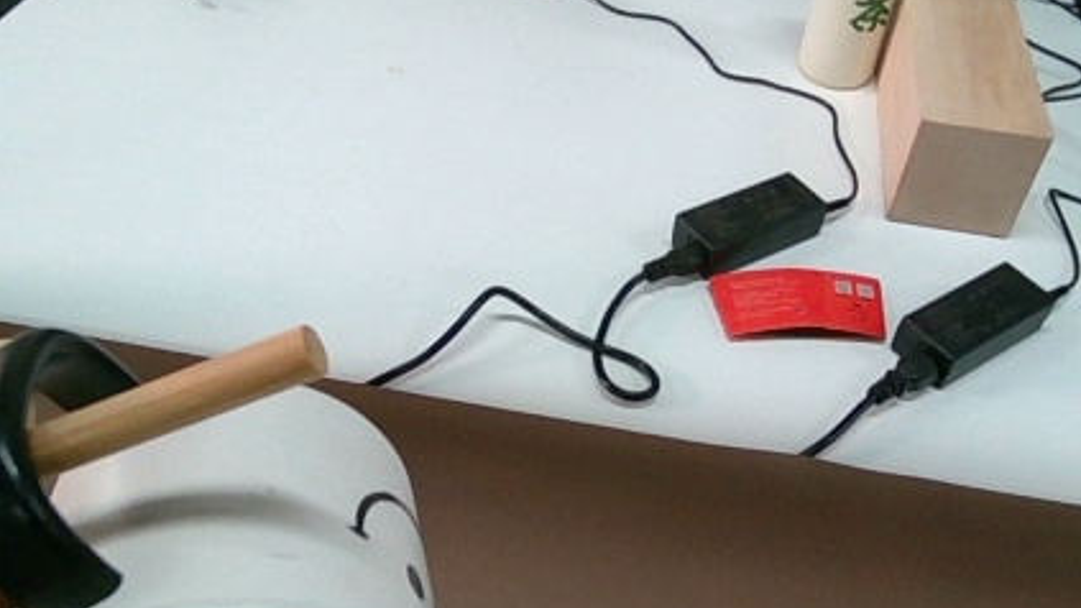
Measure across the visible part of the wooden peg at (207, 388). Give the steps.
True size ~ 5.5 cm
Edge pixels: (32, 453), (320, 347)
Size in the image = sqrt((320 - 32)**2 + (453 - 347)**2) = 307 px
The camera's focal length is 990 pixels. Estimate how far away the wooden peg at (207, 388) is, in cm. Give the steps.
Depth = focal length * true size / size in the image = 990 * 5.5 / 307 = 17.7 cm
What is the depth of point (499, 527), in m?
0.53
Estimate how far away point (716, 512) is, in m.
0.55
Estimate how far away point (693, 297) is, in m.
0.68
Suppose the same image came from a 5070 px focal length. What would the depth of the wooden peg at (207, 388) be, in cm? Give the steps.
Depth = focal length * true size / size in the image = 5070 * 5.5 / 307 = 90.8 cm
